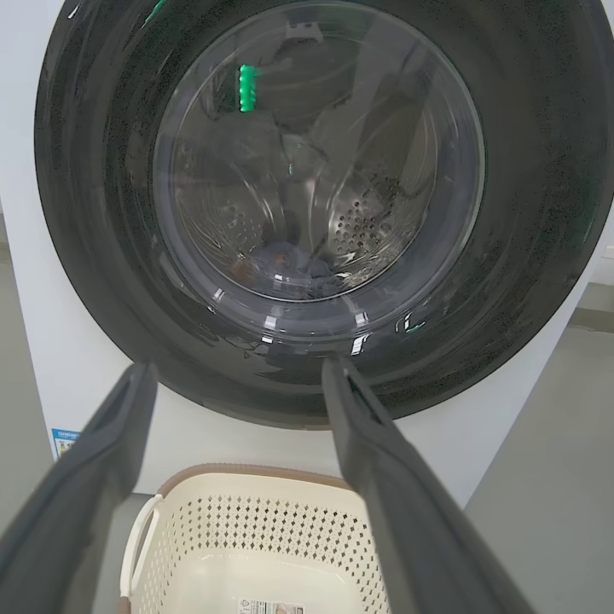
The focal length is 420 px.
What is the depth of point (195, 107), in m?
0.349
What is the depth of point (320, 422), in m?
0.431
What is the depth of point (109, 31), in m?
0.296
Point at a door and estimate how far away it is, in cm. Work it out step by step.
Location: (99, 213)
Opposite edges: (45, 214), (607, 214)
Apparent size = 607 − 45 = 562 px
Physical size ≈ 45.1 cm
Distance from the camera = focal length × physical size ÷ apparent size = 420 × 45.1 ÷ 562 = 33.7 cm
